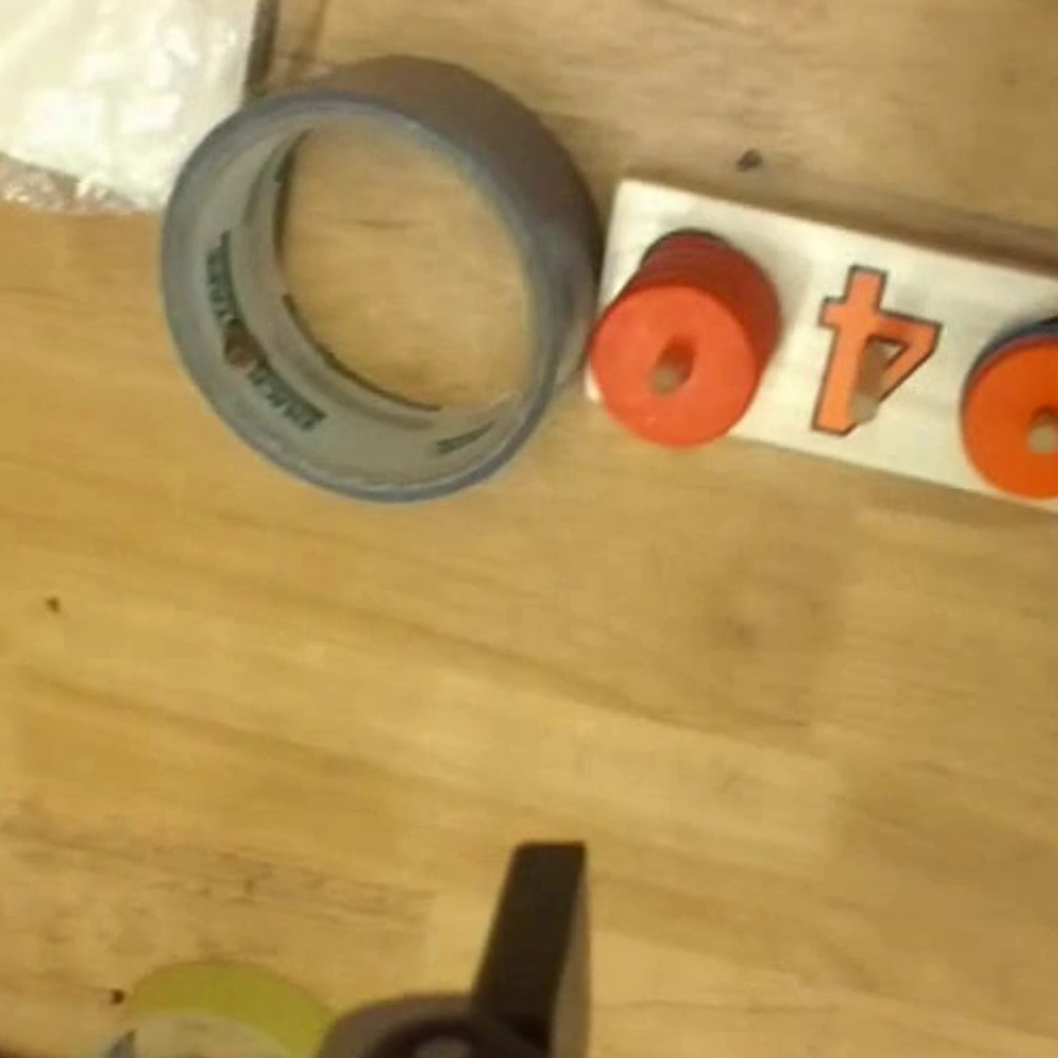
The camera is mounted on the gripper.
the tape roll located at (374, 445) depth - 36.9 cm.
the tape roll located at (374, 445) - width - 8.9 cm.
